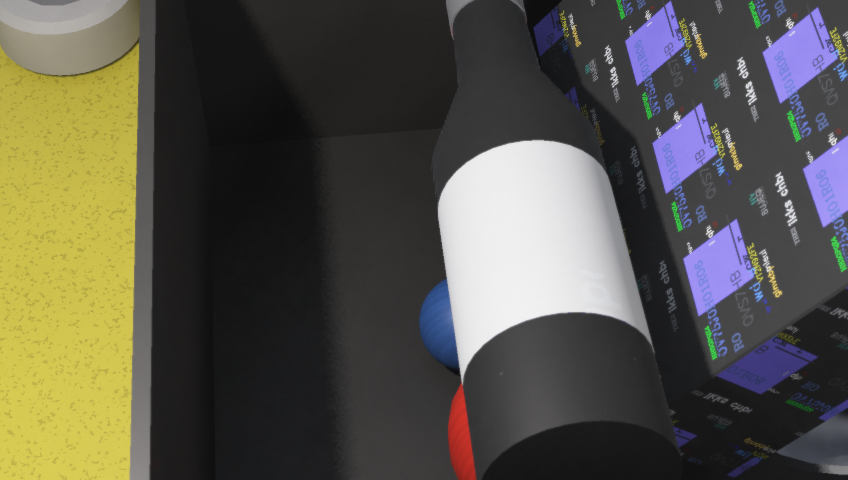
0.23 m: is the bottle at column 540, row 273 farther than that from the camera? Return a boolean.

True

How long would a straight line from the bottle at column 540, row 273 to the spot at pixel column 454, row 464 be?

0.120 m

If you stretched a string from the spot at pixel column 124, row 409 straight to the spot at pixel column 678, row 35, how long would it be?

0.267 m

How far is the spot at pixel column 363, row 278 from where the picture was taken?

0.652 m

